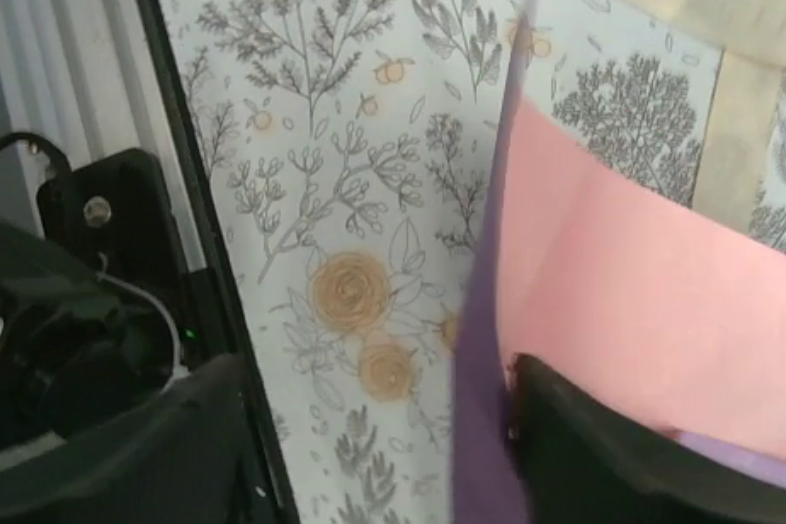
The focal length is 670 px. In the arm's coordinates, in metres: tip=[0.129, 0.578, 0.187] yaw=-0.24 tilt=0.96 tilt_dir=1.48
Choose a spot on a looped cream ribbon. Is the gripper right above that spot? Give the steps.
Looped cream ribbon: at (773, 33)
Going straight down, the gripper lands at: (456, 347)
Error right in the image ~ 0.135 m
Error up in the image ~ 0.131 m
Image right, in the arm's axes = (cos(yaw), sin(yaw)) = (cos(-0.24), sin(-0.24)) = (0.971, -0.238)
Image up, in the arm's axes = (-sin(yaw), cos(yaw)) = (0.238, 0.971)
Move = error right * image right + error up * image up = 0.135 * (0.971, -0.238) + 0.131 * (0.238, 0.971) = (0.162, 0.095) m
Goal = tip + move = (0.129, 0.578) + (0.162, 0.095) = (0.291, 0.673) m
Length of the move = sqrt(0.162**2 + 0.095**2) = 0.188 m
Lined up (within 0.02 m)? 0.188 >= 0.02, so no
